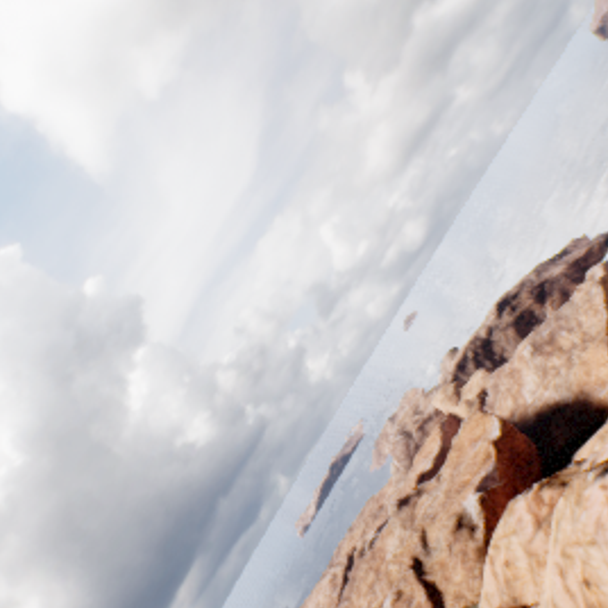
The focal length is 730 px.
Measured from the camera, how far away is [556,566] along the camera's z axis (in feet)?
123

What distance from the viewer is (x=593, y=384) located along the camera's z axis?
83.0 meters

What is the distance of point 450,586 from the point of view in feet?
223

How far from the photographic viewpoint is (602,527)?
35.1 m

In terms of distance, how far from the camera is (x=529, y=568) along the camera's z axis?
4885cm

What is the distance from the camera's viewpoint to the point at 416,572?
7324 centimetres

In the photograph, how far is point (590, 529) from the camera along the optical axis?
35789 mm

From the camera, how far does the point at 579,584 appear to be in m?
36.4

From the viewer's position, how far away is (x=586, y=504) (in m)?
36.8
